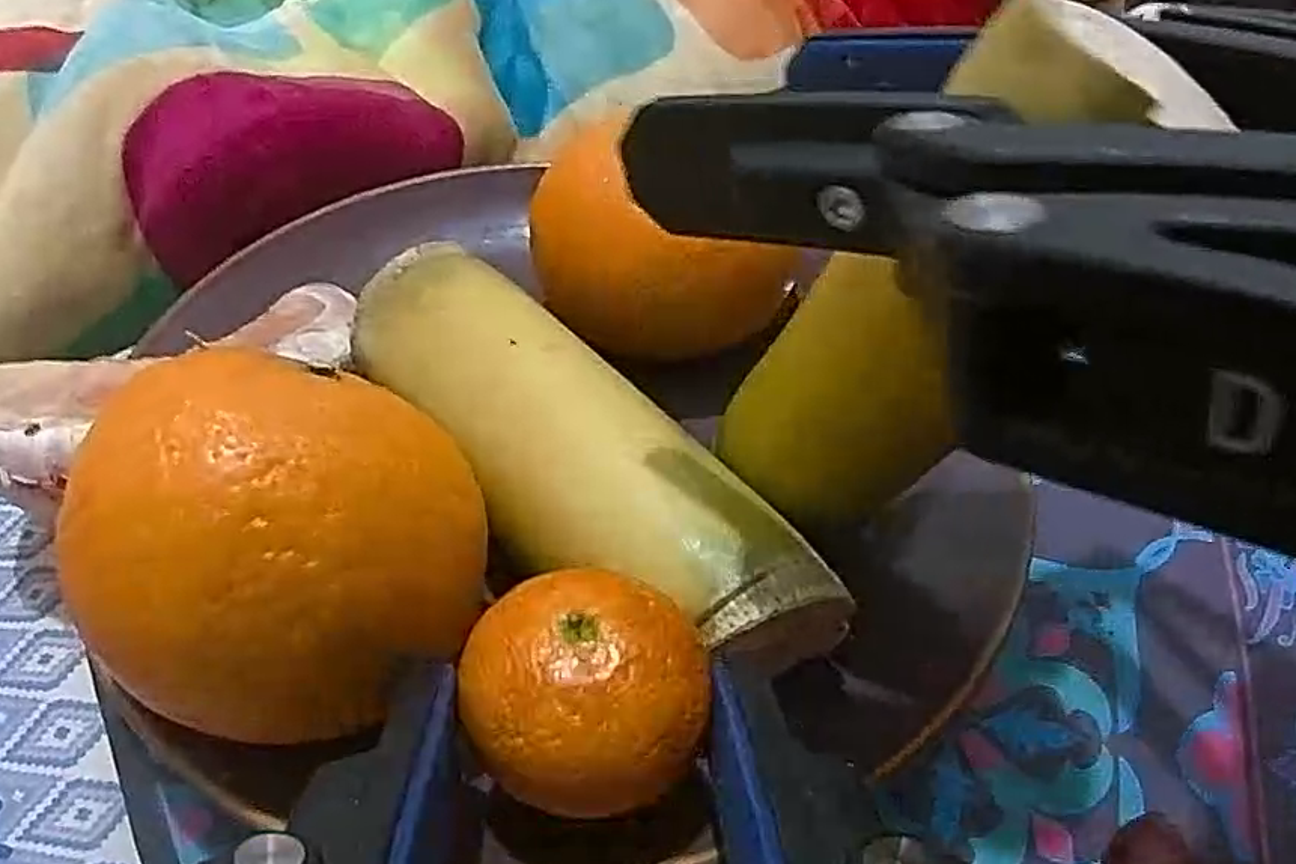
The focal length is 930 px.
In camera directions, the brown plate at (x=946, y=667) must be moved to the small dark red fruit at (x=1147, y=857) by 4 centimeters to the right, 3 centimeters down and 2 centimeters back.
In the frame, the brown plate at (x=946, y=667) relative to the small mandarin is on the right.
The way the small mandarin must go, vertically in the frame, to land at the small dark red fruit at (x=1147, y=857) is down.
